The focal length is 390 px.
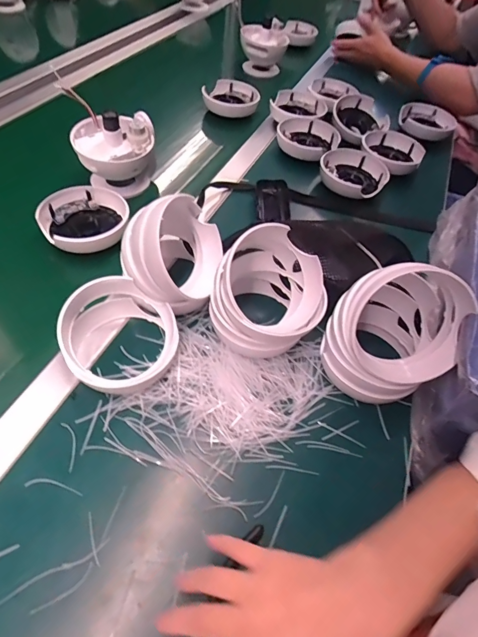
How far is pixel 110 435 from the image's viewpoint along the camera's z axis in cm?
37.8

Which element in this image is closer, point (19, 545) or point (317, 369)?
point (19, 545)

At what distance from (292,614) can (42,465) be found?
0.818ft

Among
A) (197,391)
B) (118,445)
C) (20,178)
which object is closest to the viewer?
(118,445)

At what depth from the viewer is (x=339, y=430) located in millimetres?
408

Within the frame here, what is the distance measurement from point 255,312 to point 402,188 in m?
0.40

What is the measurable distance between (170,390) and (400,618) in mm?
268

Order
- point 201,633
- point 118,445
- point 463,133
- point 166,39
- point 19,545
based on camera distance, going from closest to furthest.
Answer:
point 201,633 < point 19,545 < point 118,445 < point 463,133 < point 166,39

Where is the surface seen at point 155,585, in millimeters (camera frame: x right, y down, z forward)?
(-66, 212, 308)

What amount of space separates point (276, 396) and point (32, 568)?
0.850ft

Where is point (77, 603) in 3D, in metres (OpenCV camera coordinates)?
(-0.124, 0.219, 0.298)

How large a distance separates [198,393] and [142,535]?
0.14 metres

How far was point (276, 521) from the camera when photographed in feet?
1.14

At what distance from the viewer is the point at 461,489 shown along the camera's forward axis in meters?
0.30

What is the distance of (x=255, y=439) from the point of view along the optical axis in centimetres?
38.9

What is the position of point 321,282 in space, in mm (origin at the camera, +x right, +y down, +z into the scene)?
(93, -41, 440)

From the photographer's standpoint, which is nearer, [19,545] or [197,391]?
[19,545]

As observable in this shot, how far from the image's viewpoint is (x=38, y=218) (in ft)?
1.71

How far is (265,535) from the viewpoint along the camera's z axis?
0.34 meters

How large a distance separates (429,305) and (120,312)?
356 mm

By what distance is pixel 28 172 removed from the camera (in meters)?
0.65

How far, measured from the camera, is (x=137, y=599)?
0.988 feet

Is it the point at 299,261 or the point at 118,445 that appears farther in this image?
the point at 299,261
